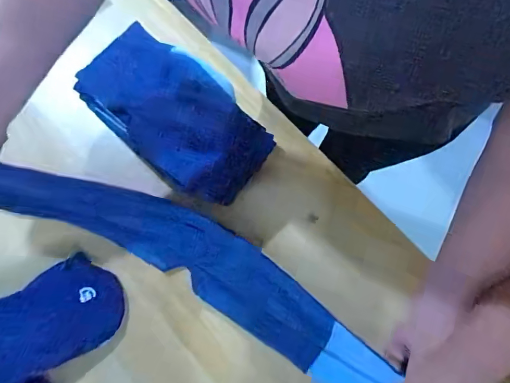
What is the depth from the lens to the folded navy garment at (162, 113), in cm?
58.9
